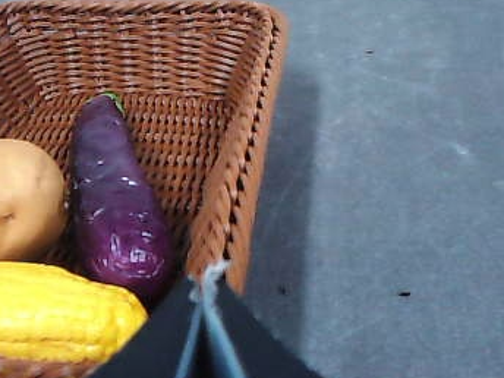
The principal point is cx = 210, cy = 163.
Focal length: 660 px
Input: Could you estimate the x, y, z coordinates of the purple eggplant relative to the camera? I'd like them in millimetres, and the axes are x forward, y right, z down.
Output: (251, -34, 26)
